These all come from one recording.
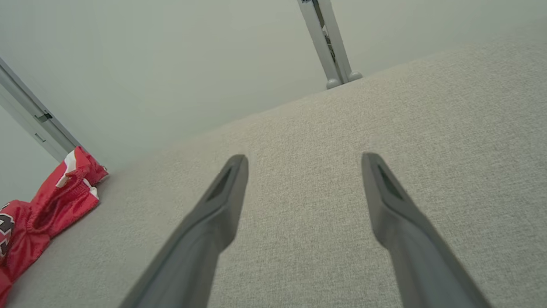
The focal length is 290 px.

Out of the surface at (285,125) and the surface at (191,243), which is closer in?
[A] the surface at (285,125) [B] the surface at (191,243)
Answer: B
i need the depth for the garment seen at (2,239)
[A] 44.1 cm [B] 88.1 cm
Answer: A
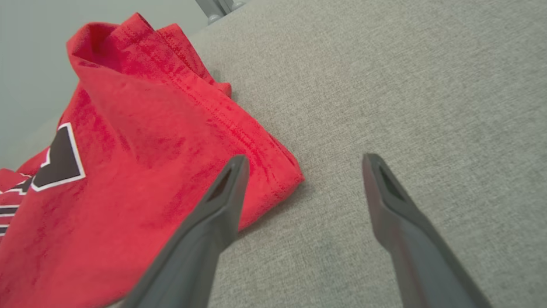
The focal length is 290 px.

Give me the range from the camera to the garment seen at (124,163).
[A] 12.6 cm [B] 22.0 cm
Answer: B
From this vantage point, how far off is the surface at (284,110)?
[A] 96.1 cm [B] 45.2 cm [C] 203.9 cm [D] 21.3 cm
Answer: D
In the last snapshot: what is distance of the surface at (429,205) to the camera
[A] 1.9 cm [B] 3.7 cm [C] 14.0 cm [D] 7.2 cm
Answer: C
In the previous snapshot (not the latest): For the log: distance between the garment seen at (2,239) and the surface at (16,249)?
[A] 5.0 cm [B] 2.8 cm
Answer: B
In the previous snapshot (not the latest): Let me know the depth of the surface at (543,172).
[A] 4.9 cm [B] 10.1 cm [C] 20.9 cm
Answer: C
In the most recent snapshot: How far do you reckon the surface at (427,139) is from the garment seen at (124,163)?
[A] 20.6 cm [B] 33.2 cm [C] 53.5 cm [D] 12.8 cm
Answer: A
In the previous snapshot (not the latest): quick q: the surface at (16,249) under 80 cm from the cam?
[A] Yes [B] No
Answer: A
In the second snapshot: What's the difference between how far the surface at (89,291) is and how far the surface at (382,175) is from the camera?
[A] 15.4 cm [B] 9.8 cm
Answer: B
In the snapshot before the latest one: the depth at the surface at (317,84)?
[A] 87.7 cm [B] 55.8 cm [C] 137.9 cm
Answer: A
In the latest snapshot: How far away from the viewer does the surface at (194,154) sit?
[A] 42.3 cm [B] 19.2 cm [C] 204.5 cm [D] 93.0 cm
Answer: B
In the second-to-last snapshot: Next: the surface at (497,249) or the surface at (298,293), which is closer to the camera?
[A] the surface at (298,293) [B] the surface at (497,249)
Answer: B
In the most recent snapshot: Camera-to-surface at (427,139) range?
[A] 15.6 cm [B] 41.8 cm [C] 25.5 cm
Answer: A
